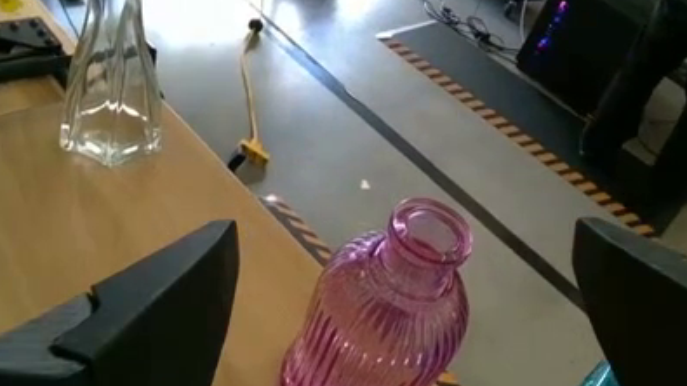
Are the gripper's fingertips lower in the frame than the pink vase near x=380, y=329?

nope

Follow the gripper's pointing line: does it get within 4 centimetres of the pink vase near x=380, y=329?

nope

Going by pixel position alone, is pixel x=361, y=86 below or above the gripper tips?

above

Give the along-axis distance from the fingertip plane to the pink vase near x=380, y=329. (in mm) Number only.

70

